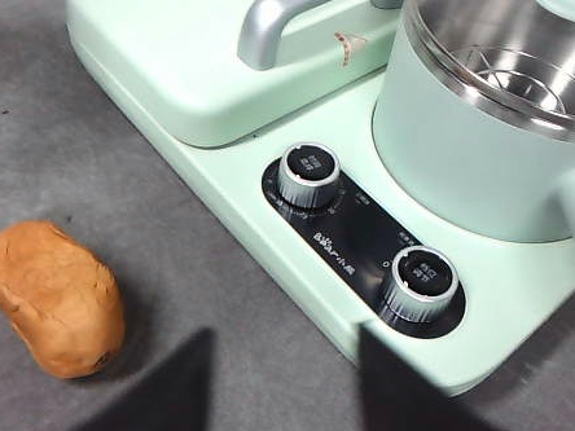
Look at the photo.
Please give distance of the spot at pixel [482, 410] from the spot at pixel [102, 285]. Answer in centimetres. 21.2 centimetres
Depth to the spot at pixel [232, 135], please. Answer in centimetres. 33.7 centimetres
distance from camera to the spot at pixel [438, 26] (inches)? 11.9 inches
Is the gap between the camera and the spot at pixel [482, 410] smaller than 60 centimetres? yes
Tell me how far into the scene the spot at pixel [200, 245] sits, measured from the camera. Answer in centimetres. 36.5 centimetres
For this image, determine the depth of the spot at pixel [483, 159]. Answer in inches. 11.2 inches
